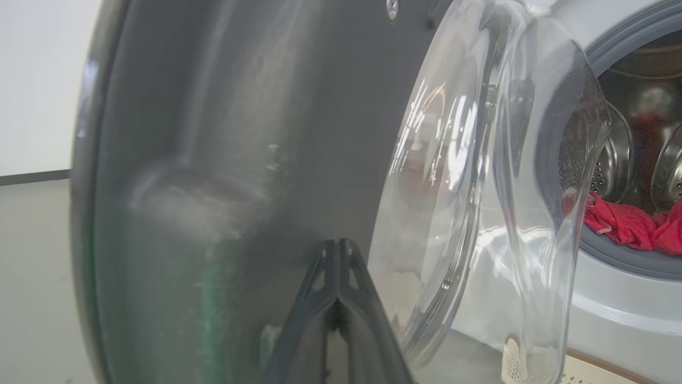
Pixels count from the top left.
Estimate the distance that separates the point at (x=641, y=26) and the point at (x=619, y=364).
(1) 75.7 centimeters
(2) 46.5 centimeters
2

Is the point at (x=667, y=309) located more distant from the camera compared to the point at (x=653, y=165)?
(1) No
(2) Yes
1

I want to know how far the point at (x=677, y=216) is from the camera.
(1) 10.5 centimeters
(2) 20.6 centimeters
(3) 40.5 centimeters
3

Which object has the greater depth, the point at (x=641, y=26) or the point at (x=635, y=110)?
(1) the point at (x=635, y=110)
(2) the point at (x=641, y=26)
1

